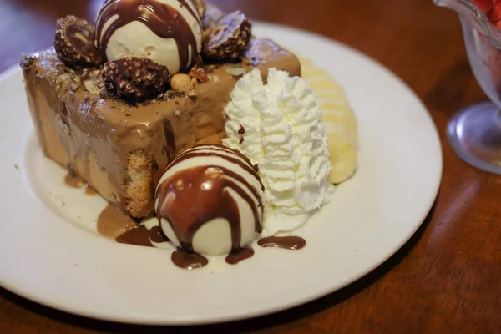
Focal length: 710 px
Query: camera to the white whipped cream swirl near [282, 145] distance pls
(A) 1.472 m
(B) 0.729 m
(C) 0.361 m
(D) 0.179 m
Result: (C)
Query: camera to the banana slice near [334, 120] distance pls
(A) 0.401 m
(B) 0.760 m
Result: (A)
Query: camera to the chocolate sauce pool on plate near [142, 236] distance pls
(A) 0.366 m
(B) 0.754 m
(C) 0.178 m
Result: (A)
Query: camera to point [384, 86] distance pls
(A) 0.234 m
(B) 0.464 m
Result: (B)
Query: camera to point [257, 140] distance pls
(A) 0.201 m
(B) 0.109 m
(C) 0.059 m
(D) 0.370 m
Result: (D)
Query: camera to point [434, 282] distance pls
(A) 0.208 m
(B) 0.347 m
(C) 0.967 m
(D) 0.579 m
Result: (B)
